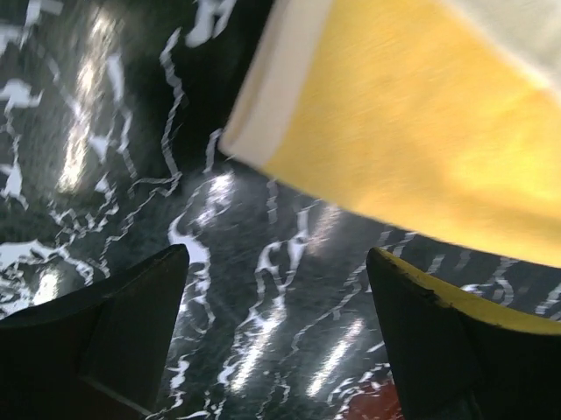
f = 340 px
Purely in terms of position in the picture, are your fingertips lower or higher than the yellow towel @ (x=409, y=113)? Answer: lower
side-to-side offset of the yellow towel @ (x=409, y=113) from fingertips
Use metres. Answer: 0.064 meters right
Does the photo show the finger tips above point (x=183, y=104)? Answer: no
